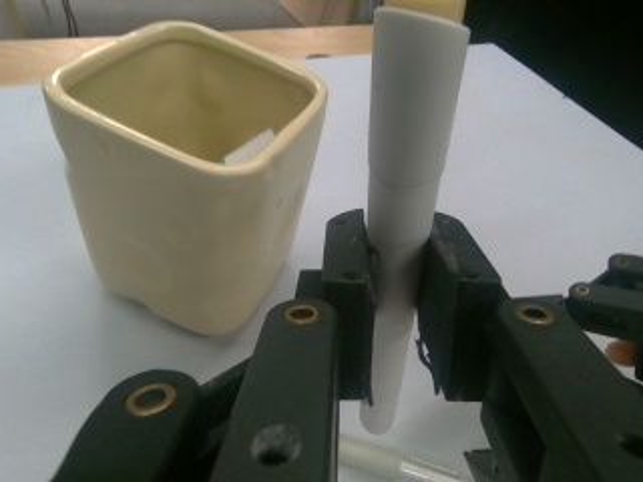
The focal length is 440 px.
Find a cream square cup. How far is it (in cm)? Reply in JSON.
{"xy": [165, 97], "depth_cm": 20.3}
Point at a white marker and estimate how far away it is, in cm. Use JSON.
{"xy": [420, 41], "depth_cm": 7.0}
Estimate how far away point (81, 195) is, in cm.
16.4
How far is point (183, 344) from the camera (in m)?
0.209
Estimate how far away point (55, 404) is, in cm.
17.9
